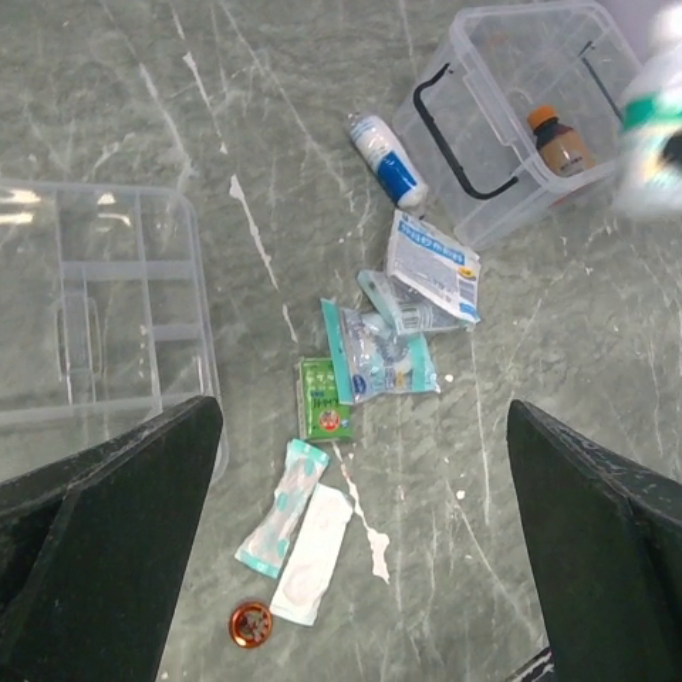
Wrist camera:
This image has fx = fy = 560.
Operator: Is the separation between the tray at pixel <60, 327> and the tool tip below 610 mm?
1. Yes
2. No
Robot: 1.
